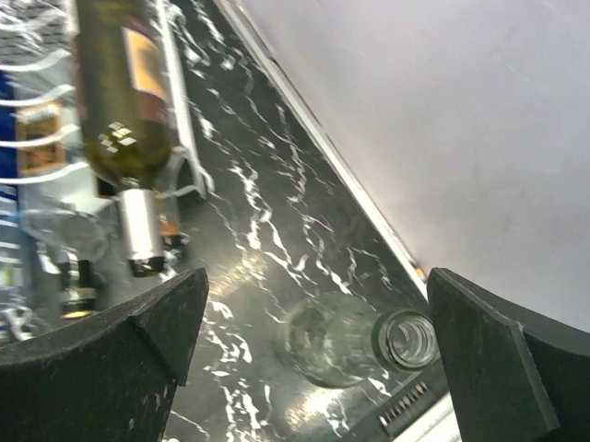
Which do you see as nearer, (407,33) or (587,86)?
(587,86)

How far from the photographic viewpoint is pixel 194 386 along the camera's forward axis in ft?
1.44

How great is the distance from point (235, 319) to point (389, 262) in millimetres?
204

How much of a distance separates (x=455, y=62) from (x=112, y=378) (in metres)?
0.32

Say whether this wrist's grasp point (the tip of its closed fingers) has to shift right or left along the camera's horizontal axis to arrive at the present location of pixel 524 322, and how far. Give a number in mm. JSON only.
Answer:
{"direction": "right", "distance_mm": 43}

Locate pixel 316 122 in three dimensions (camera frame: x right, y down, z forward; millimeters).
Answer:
(31, -136, 552)

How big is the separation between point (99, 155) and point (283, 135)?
25.6 centimetres

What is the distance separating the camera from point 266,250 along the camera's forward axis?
0.49 m

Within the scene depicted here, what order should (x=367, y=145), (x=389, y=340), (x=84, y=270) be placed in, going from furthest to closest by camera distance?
(x=367, y=145) → (x=84, y=270) → (x=389, y=340)

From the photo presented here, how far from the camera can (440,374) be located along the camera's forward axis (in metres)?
0.48

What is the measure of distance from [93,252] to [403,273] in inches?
14.18

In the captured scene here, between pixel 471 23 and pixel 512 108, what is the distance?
6.8 centimetres

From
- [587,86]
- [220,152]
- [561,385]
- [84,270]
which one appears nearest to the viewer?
[561,385]

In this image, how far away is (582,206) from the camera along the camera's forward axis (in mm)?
271

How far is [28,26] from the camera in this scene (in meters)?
0.53

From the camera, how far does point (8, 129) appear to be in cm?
43.4

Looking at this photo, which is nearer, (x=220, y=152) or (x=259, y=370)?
(x=259, y=370)

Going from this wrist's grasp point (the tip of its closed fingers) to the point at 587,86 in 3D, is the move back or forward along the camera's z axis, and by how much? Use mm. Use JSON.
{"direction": "forward", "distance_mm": 82}

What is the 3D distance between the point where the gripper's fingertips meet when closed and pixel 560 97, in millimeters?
217

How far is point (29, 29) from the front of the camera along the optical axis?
20.93 inches

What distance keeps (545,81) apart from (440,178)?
151mm

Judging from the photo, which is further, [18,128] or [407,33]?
[18,128]

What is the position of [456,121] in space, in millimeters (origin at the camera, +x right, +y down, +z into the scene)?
(140, -86, 337)

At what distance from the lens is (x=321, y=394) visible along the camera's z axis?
45.3 cm

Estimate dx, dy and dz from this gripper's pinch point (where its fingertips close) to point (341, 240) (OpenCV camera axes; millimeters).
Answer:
(52, 5, 359)

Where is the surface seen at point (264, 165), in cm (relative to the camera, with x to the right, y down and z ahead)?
(-3.9, -7.2, 52.3)

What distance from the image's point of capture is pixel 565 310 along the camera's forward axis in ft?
1.11
